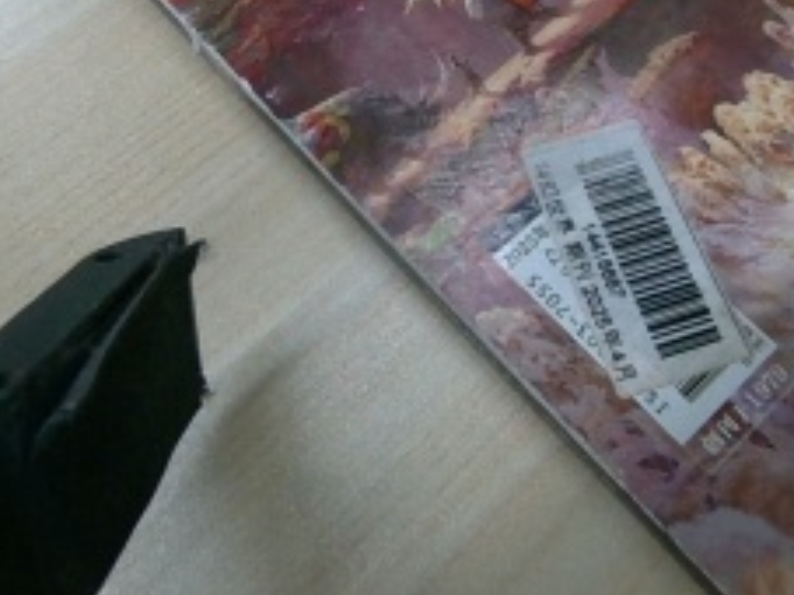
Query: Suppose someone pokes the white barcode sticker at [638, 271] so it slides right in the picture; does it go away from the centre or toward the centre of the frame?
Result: away from the centre
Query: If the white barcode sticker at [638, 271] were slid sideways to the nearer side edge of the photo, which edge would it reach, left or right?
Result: right
